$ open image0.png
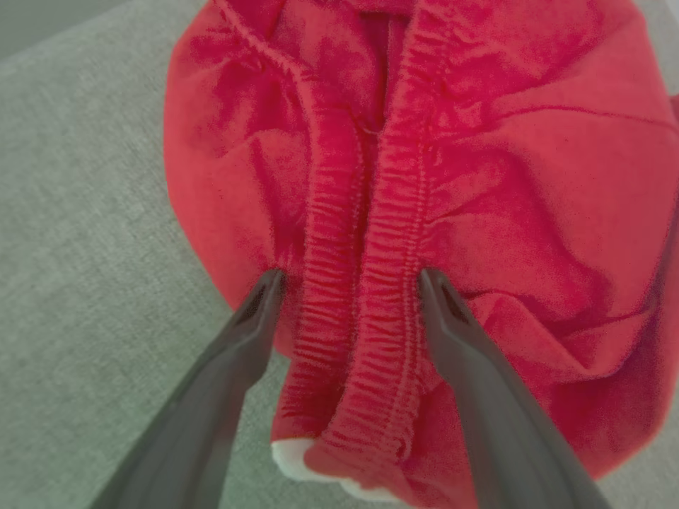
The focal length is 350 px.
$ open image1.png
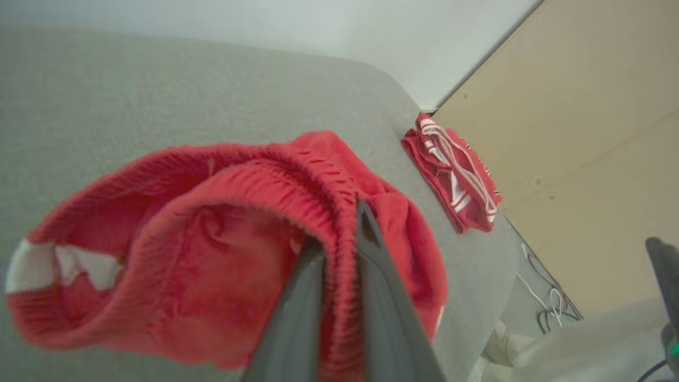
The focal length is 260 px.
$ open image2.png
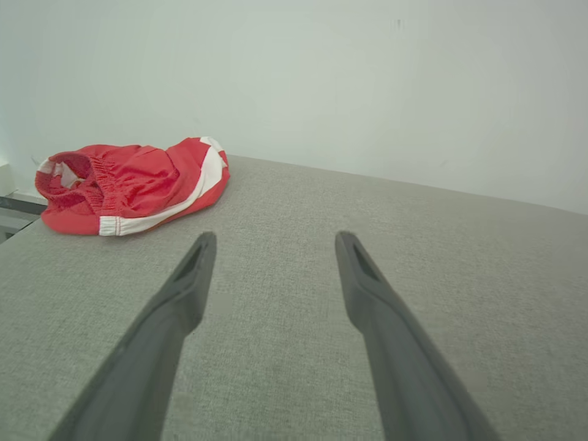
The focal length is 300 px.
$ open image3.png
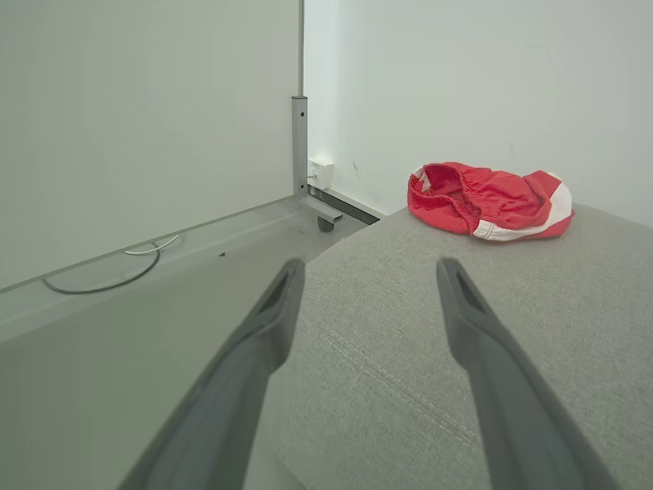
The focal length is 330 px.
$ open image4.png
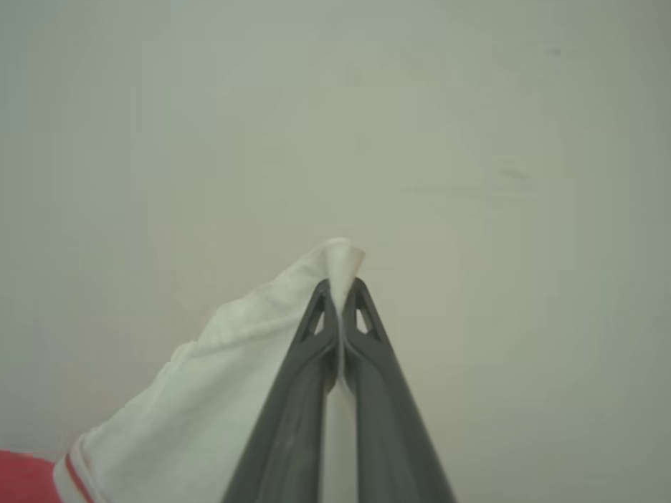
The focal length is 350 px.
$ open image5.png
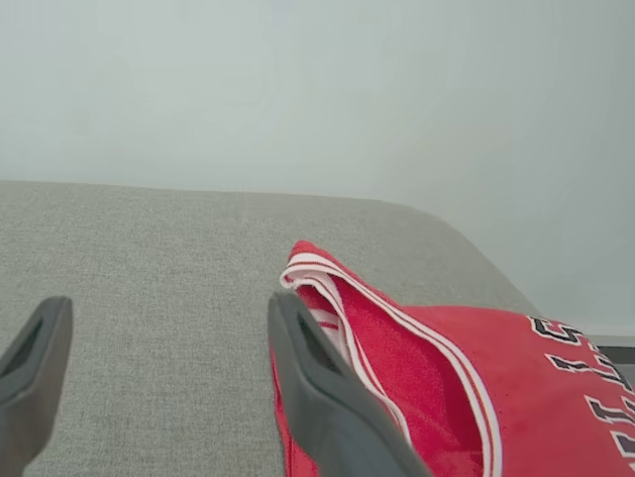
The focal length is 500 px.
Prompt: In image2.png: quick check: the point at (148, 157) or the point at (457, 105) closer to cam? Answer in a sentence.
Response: It's the point at (148, 157).

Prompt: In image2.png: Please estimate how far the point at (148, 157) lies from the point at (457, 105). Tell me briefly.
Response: Just about 58.2 cm.

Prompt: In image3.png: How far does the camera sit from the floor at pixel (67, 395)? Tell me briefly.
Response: Roughly 55.7 cm.

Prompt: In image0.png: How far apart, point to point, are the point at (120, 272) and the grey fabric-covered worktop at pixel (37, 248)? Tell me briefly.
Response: approx 2.3 cm

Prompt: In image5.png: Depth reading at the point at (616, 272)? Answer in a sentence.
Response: The depth is 79.5 cm.

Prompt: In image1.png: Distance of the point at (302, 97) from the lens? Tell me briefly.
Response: About 31.1 cm from the camera.

